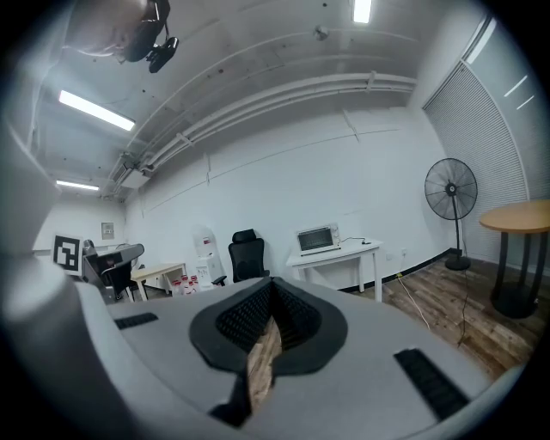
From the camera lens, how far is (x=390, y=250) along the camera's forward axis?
1378mm

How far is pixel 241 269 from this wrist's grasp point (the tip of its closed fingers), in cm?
173.4

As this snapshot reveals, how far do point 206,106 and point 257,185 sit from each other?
2029 millimetres

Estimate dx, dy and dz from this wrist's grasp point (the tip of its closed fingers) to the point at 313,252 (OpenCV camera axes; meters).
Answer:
(0.391, 0.311, 1.107)

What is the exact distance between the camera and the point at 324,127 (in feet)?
5.51

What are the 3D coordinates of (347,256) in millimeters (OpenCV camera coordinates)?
(641, 362, 1014)

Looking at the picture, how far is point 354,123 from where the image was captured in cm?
156.1

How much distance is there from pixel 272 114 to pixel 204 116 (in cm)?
143.7

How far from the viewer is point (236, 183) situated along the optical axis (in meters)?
1.97

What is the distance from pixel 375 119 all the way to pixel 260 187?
7.120 feet

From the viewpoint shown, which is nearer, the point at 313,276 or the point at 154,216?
the point at 313,276

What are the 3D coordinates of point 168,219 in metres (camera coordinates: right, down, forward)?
(-2.272, 0.099, 2.362)

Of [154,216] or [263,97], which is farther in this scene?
[154,216]

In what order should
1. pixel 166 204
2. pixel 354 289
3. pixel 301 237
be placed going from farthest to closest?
1. pixel 166 204
2. pixel 354 289
3. pixel 301 237

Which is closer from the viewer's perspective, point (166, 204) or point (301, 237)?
point (301, 237)

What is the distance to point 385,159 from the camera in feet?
4.70

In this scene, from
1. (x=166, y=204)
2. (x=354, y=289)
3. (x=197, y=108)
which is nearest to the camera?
(x=354, y=289)

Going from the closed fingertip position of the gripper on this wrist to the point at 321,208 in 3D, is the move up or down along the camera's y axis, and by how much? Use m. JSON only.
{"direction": "up", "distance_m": 0.140}

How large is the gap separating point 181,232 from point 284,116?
2836 millimetres

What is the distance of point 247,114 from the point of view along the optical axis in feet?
5.25

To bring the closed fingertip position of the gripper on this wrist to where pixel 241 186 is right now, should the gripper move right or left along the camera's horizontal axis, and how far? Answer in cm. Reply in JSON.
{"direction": "left", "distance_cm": 50.0}

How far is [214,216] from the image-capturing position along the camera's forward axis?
2.04m

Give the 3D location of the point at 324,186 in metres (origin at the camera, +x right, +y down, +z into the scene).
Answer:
(0.673, -0.387, 1.644)

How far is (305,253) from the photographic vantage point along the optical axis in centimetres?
123.5

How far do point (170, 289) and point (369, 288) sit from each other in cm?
383.5

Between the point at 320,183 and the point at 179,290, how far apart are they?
8.897 feet

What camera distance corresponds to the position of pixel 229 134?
210.0 cm
